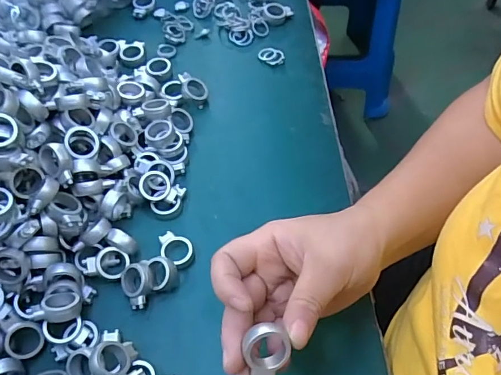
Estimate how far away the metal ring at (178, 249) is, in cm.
36.0
